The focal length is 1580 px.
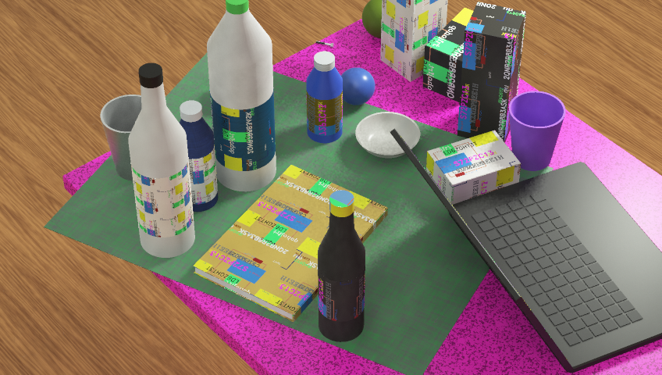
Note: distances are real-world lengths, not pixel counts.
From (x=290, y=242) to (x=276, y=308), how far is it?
0.116 metres

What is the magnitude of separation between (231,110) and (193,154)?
0.258ft

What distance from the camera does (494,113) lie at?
7.546ft

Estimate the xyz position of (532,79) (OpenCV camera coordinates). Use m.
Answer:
(0.451, -0.242, 3.539)

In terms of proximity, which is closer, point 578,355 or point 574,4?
point 578,355

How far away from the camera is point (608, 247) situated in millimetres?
2171

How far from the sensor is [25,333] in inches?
118.13

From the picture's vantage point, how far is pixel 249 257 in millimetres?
2154

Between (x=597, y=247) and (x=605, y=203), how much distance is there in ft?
0.290

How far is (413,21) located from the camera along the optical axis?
236.3 cm

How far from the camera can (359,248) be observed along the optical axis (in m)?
1.972

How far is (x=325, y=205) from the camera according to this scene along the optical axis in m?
2.227

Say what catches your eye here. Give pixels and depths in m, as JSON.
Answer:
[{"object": "bowl", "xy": [380, 136], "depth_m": 2.347}, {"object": "laptop", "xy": [567, 261], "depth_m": 2.152}]

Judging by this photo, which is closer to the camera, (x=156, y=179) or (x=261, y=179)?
(x=156, y=179)

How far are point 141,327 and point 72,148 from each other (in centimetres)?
54.2

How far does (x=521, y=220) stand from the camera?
86.87 inches

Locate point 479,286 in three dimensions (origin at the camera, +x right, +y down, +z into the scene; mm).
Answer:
(200, 133, 2136)

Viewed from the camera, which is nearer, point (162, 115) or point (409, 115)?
point (162, 115)
